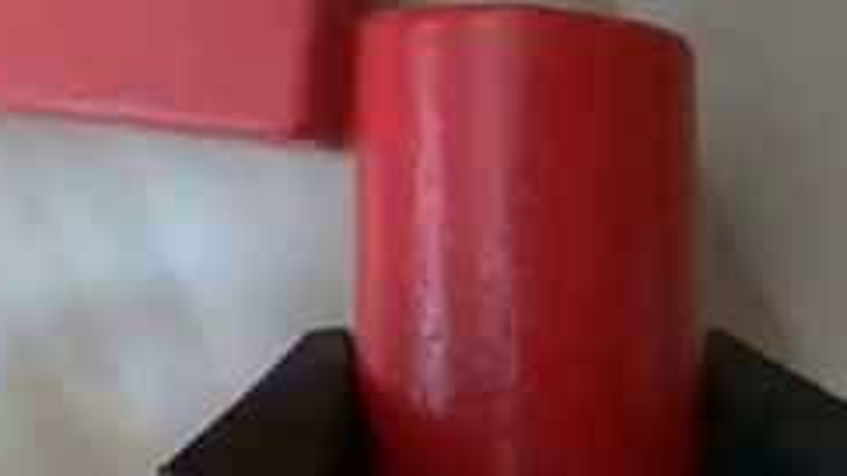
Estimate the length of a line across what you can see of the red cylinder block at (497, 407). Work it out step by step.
Real size ~ 2.6 cm
Endpoints: (362, 409), (702, 406)
Apparent size = sqrt((702 - 362)**2 + (409 - 406)**2) = 340 px
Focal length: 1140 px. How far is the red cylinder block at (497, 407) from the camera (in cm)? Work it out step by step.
Depth = focal length * real size / apparent size = 1140 * 2.6 / 340 = 8.7 cm
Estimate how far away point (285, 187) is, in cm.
12.6
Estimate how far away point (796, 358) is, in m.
0.12
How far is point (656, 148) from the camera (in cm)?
8.6
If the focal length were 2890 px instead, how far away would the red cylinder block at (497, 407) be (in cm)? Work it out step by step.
Depth = focal length * real size / apparent size = 2890 * 2.6 / 340 = 22.1 cm
